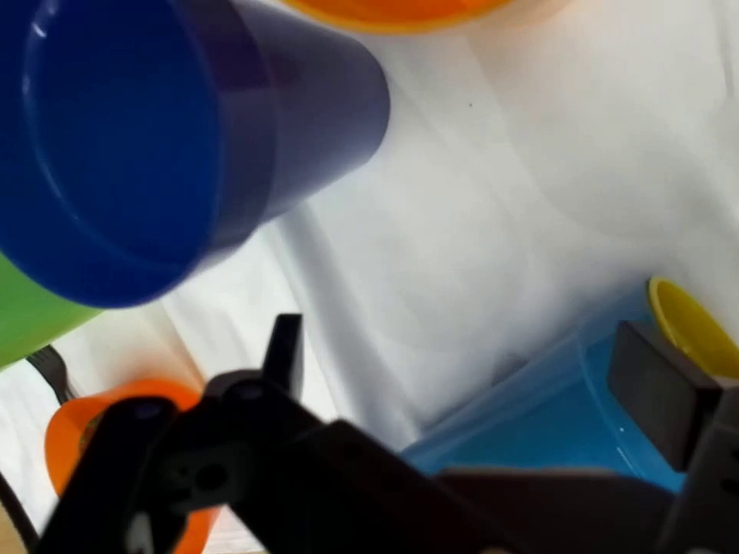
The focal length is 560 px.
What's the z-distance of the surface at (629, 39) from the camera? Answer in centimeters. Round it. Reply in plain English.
The surface at (629, 39) lies at roughly 21 cm from the camera.
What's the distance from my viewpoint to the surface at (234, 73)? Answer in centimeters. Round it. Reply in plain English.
The camera sees the surface at (234, 73) at a depth of 12 cm.
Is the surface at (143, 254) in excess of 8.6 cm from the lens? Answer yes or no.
Yes
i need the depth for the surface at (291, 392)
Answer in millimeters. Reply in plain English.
The surface at (291, 392) appears at a camera distance of 127 mm.
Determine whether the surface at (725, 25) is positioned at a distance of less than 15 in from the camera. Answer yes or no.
Yes
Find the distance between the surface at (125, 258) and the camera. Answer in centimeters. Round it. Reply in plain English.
The surface at (125, 258) lies at roughly 16 cm from the camera.
